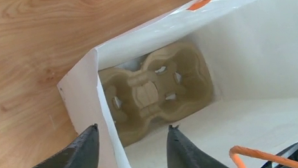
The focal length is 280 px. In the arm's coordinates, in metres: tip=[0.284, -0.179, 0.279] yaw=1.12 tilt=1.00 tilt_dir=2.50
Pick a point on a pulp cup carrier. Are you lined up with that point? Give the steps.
Pulp cup carrier: at (153, 92)
Spot straight below the gripper: (78, 124)
Offset right in the picture ≈ 0.107 m
Offset up in the picture ≈ 0.047 m
Picture right, in the arm's axes = (cos(yaw), sin(yaw)) = (cos(1.12), sin(1.12)) = (0.436, 0.900)
Picture up, in the arm's axes = (-sin(yaw), cos(yaw)) = (-0.900, 0.436)
Move = offset right × picture right + offset up × picture up = 0.107 × (0.436, 0.900) + 0.047 × (-0.900, 0.436) = (0.004, 0.117) m
Goal = tip + move = (0.284, -0.179) + (0.004, 0.117) = (0.288, -0.062) m
Length of the move = √(0.004² + 0.117²) = 0.117 m
Lined up (within 0.02 m)? 0.117 ≥ 0.02, so no
